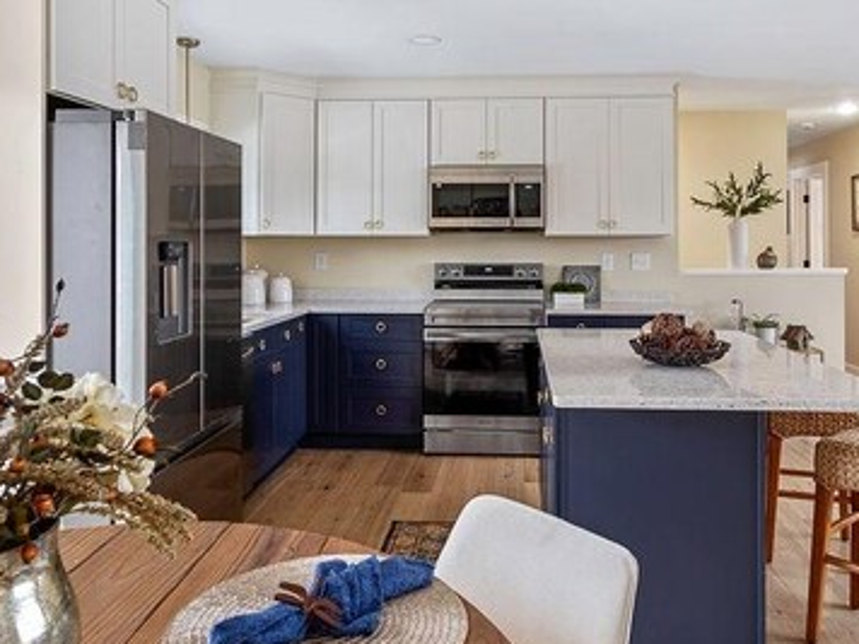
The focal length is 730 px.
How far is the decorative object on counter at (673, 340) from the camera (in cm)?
230.7
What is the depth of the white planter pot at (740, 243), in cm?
487.1
